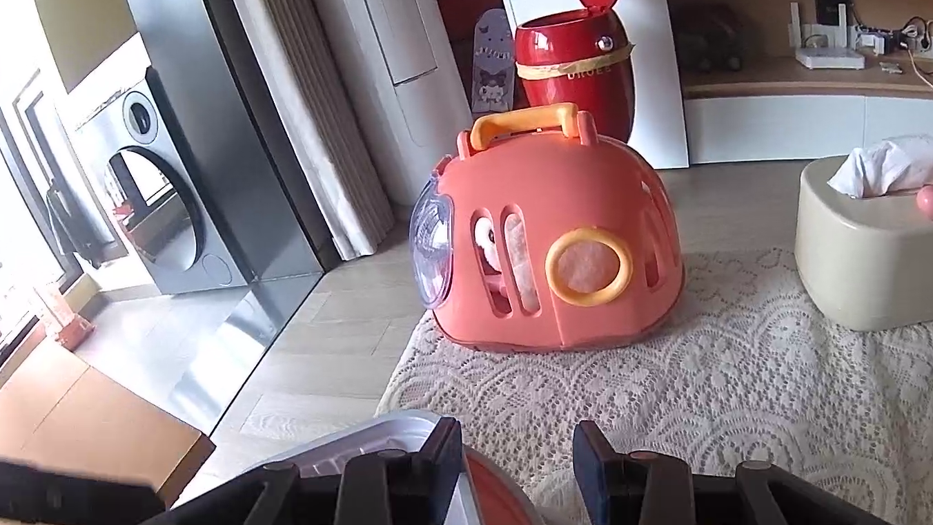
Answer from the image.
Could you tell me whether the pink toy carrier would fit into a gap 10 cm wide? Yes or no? no
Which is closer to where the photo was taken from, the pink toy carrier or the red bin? pink toy carrier
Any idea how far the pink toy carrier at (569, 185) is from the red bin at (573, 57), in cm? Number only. 78.4
